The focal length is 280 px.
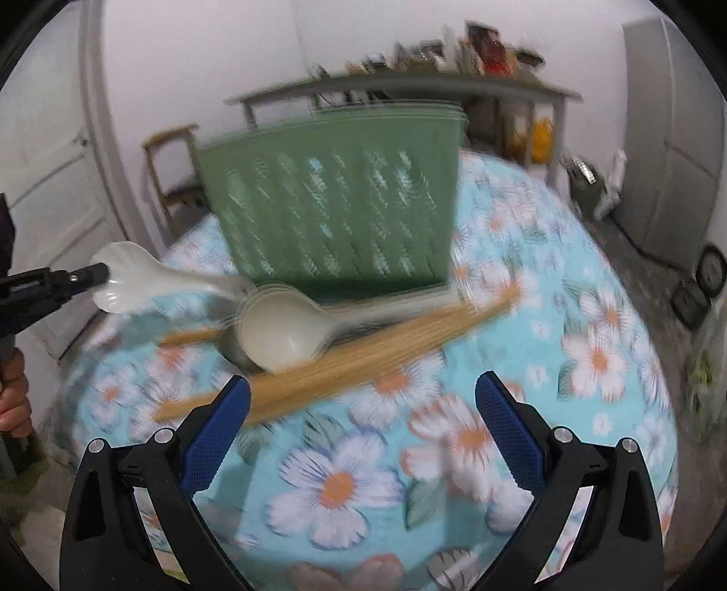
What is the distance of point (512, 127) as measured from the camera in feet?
4.484

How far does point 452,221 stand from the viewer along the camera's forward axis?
0.571ft

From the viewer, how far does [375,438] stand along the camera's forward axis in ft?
0.452

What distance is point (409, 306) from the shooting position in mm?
193

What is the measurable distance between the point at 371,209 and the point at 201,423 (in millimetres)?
161

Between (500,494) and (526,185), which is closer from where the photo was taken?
(500,494)

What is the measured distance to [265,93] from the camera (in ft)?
2.519

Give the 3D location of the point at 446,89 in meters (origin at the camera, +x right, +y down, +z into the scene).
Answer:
(0.248, -0.606, 0.607)

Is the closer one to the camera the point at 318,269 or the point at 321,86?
the point at 318,269

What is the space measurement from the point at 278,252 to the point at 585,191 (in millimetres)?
1904

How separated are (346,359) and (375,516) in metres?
0.096

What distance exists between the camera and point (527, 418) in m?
0.072

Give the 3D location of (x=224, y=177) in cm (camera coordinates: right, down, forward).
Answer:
(-9.7, -8.9, 17.0)

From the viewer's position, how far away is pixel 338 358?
0.173 meters

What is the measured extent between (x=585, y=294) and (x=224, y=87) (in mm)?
1896

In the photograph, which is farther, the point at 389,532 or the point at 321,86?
the point at 321,86

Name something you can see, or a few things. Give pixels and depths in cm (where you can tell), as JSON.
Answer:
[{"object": "cream ladle", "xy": [277, 332], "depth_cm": 18.1}, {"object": "metal spoon", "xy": [234, 353], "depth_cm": 16.8}, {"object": "upright green perforated utensil holder", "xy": [332, 205], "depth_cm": 18.8}, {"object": "paddle", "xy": [132, 277]}]

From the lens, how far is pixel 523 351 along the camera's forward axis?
16.6cm
